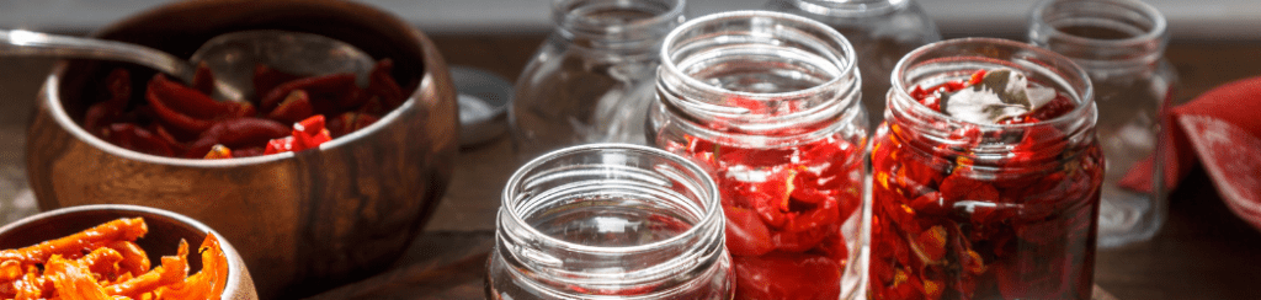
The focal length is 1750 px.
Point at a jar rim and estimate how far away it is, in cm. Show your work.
Position in the image: (607, 148)
Endpoints: (504, 193), (721, 203)
Span in pixels = √((721 − 504)² + (203 − 193)²) = 217 px
True span ≈ 8.2 cm
Distance from the camera = focal length × true span / span in pixels = 1750 × 8.2 / 217 = 66.1 cm
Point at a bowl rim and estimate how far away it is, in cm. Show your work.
Position in the image: (237, 161)
Endpoints: (54, 119), (410, 108)
Span in pixels = √((410 − 54)² + (119 − 108)²) = 356 px
True span ≈ 15.6 cm
Distance from the camera = focal length × true span / span in pixels = 1750 × 15.6 / 356 = 76.7 cm
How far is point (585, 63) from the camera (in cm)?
88.5
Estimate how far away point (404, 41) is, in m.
0.846
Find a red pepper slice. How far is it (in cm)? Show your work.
Position in the image: (238, 134)
Endpoints: (190, 145), (290, 128)
Span in pixels = √((290 − 190)² + (145 − 128)²) = 101 px
True span ≈ 4.6 cm
Distance from the camera = focal length × true span / span in pixels = 1750 × 4.6 / 101 = 79.7 cm
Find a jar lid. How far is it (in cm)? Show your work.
Position in the image: (480, 103)
Endpoints: (477, 68), (485, 142)
Span in pixels = √((485 − 477)² + (142 − 68)²) = 74 px
True span ≈ 4.2 cm
Distance from the camera = focal length × true span / span in pixels = 1750 × 4.2 / 74 = 99.3 cm
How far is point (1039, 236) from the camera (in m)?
0.709
